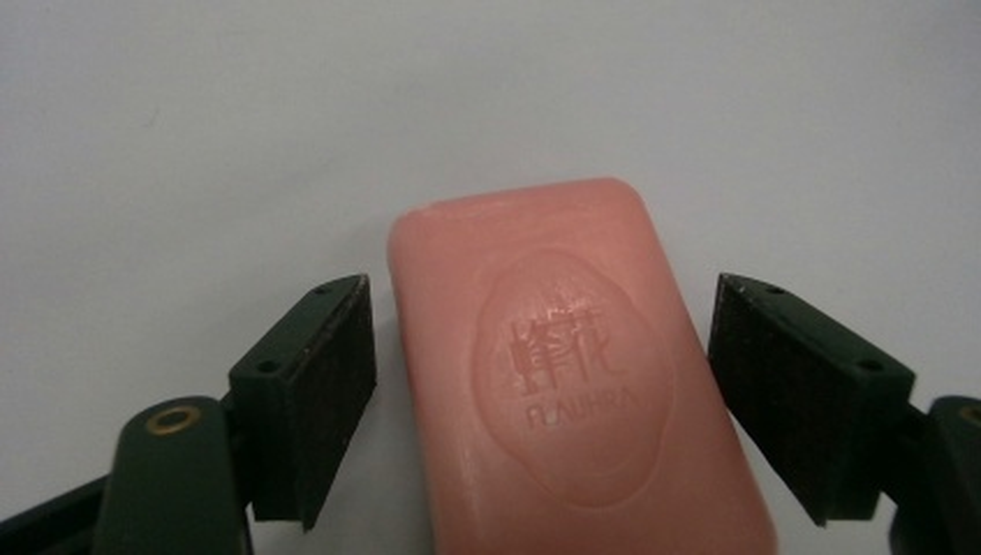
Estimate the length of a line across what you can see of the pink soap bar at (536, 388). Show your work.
Physical span ≈ 4.9 cm
Opposite edges: (416, 409), (703, 361)
Span in the image = √((703 - 416)² + (409 - 361)²) = 291 px
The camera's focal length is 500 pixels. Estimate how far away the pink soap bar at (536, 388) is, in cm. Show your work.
Depth = focal length · physical span / span in the image = 500 · 4.9 / 291 = 8.4 cm
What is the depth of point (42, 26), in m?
0.144
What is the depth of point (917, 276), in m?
0.126
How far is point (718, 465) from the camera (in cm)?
7.8
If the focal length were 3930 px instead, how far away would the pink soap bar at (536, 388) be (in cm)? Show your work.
Depth = focal length · physical span / span in the image = 3930 · 4.9 / 291 = 66.2 cm
